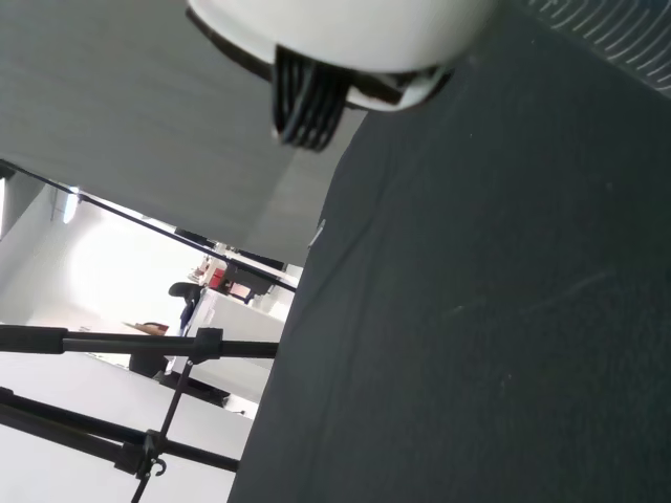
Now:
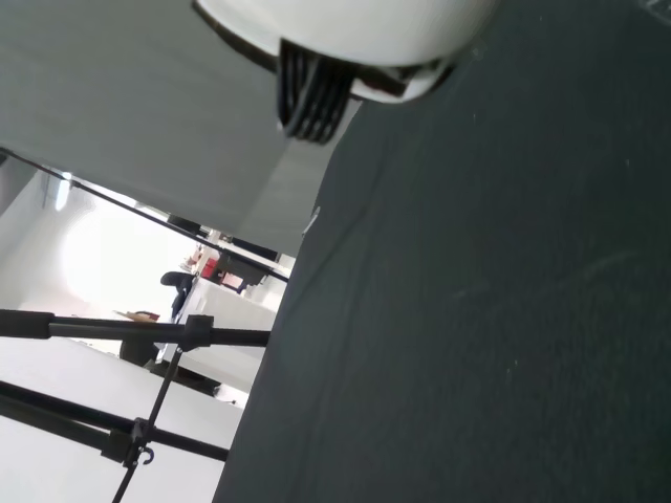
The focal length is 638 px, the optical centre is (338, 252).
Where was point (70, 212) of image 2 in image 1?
[78, 224]
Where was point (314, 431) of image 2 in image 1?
[322, 441]
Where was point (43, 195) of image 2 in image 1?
[51, 208]
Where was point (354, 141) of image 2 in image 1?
[358, 155]
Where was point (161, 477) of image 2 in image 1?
[174, 488]
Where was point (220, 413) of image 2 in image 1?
[230, 423]
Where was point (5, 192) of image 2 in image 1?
[13, 205]
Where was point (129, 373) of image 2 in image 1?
[139, 385]
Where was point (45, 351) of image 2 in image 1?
[57, 365]
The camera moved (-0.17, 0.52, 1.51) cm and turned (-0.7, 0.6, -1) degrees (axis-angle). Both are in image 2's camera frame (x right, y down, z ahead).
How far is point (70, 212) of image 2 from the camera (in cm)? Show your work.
Same point in image 1: (78, 224)
Lens distortion: small
With the camera's turn undone = (78, 224) rotated by (0.7, -0.6, 1) degrees = (71, 211)
Shift in x = 71 - 70 = 1 px, too small to triangulate
Estimated depth ≈ 665.6 cm
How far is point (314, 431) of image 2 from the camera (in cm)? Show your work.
Same point in image 1: (322, 441)
Lens distortion: small
With the camera's turn undone = (322, 441) rotated by (0.7, -0.6, 1) degrees = (312, 432)
Shift in x = 312 - 314 = -2 px, too small to triangulate
Estimated depth ≈ 39.9 cm
